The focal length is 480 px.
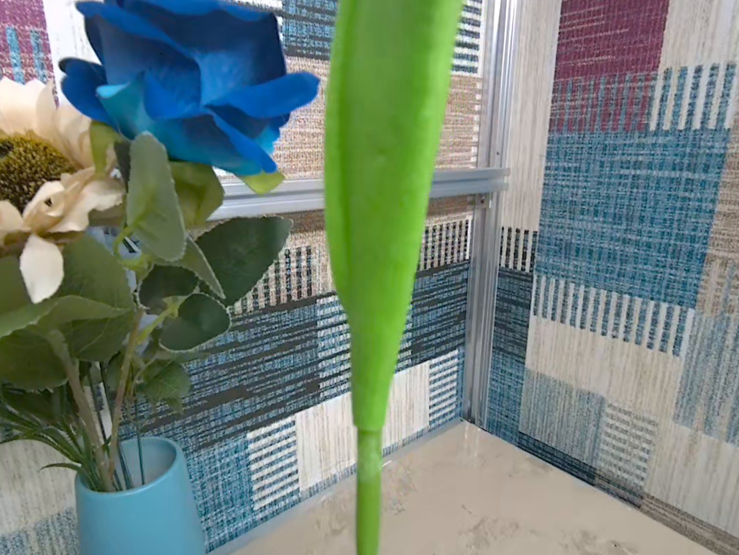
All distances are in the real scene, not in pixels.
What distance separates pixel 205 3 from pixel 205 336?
0.125 metres

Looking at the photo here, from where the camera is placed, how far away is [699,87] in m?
0.553

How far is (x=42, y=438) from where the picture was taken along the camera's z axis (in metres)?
0.296

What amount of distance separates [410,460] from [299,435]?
0.183 meters

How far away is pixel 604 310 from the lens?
2.199ft

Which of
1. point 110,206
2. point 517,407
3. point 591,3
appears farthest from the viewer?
point 517,407

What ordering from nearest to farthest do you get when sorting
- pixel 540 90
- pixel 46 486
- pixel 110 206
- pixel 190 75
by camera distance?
1. pixel 190 75
2. pixel 110 206
3. pixel 46 486
4. pixel 540 90

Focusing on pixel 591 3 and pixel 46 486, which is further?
pixel 591 3

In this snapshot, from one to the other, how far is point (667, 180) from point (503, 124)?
9.33 inches

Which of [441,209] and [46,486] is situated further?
[441,209]

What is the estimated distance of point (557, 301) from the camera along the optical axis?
0.726 metres

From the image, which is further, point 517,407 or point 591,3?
point 517,407

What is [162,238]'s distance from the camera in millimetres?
151

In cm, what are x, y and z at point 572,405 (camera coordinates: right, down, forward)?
(30.8, 18.4, 72.9)

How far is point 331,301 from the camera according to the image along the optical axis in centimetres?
63.4

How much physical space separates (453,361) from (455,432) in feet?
0.361

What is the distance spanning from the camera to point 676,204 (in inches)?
23.06

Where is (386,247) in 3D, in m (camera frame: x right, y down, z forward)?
(0.002, -0.004, 0.079)

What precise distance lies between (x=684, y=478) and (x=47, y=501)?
2.440ft

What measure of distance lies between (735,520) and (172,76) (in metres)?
0.751

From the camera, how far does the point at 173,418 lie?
51.7cm

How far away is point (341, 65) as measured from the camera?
3.10 inches

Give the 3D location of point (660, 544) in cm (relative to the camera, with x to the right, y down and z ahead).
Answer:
(34.2, 29.5, 55.5)
